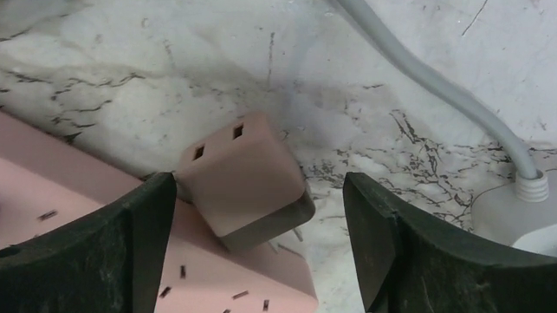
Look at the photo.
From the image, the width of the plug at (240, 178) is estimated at 0.041 metres.
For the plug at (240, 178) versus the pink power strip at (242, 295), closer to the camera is the plug.
